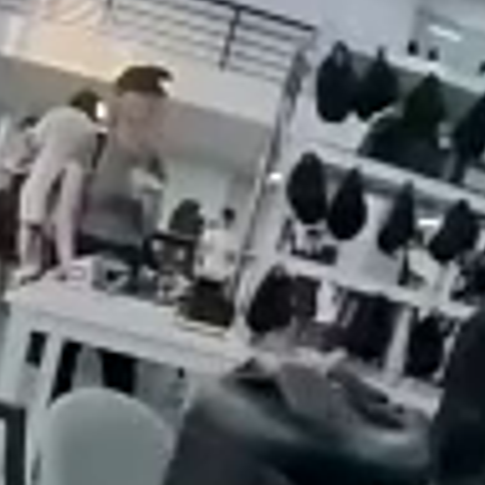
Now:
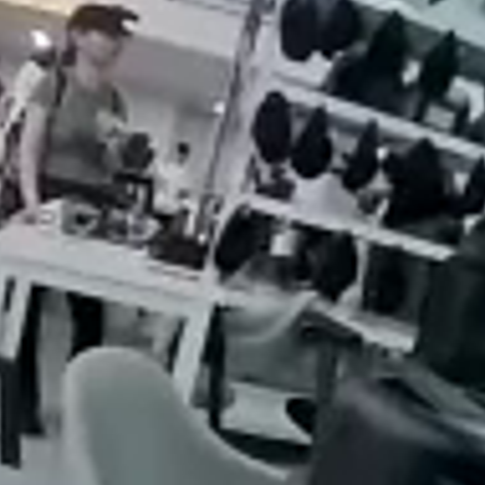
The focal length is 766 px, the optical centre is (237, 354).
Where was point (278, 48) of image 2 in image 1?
[315, 110]
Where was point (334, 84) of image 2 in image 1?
[371, 146]
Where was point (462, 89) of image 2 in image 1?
out of view
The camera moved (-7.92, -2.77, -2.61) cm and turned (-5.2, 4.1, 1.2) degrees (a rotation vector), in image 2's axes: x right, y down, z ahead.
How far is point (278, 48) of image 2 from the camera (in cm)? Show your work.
Match in image 1: (315, 110)
Lens distortion: too large to triangulate
Depth ≈ 279.7 cm
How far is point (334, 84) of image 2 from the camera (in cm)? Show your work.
Match in image 1: (371, 146)
Lens distortion: too large to triangulate
Depth ≈ 296.0 cm
